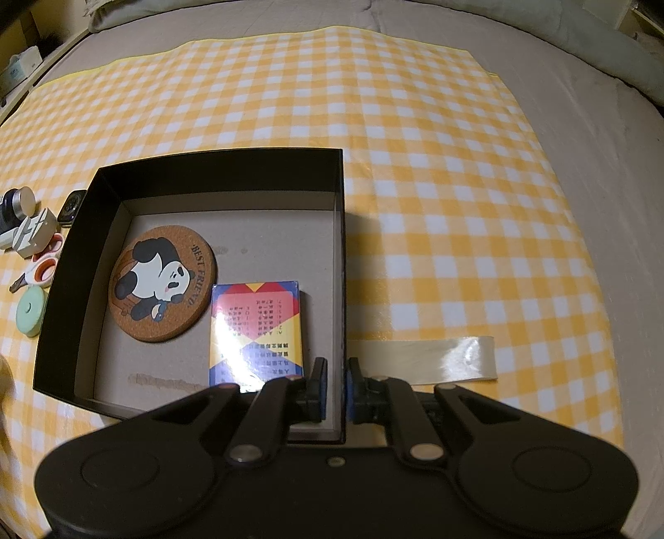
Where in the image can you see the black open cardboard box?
[62, 274]

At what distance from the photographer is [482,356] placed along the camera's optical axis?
20.9 centimetres

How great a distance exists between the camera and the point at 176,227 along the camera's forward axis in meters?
0.231

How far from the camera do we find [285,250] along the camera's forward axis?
0.771 ft

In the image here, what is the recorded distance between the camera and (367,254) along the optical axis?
0.787 ft

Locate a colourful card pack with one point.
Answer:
(256, 328)

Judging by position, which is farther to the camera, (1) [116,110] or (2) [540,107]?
(2) [540,107]

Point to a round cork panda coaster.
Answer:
(164, 284)

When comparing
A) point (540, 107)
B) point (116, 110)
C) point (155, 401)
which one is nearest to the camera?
point (155, 401)

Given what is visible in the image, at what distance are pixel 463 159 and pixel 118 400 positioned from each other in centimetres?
39.1

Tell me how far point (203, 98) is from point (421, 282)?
35.3cm

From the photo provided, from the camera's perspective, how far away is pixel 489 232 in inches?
10.03

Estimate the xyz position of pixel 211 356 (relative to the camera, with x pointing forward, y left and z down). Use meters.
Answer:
(0.183, 0.080, 0.045)

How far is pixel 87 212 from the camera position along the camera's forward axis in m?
0.175

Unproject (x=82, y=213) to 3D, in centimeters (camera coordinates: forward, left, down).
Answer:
(17.0, 19.2, -5.6)

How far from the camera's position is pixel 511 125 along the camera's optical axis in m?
0.333

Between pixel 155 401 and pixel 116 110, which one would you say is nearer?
pixel 155 401

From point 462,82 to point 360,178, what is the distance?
0.936ft

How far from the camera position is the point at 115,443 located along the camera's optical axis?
0.046m

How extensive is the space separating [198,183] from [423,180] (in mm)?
200
